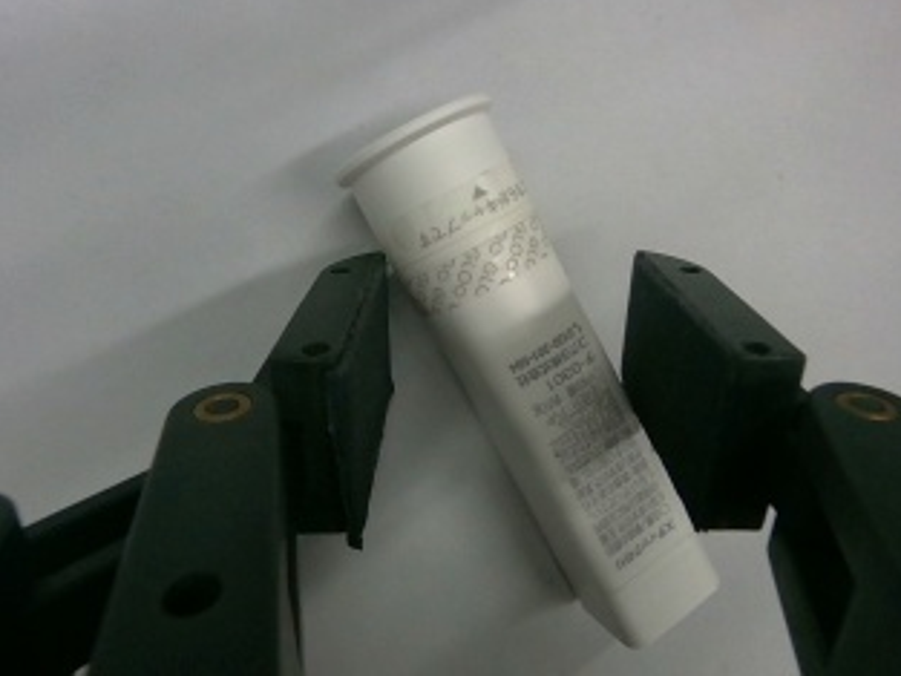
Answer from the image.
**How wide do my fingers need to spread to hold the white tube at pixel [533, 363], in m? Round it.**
around 0.02m

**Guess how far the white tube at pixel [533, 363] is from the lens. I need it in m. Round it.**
around 0.09m

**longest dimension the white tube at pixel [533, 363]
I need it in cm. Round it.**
around 9cm

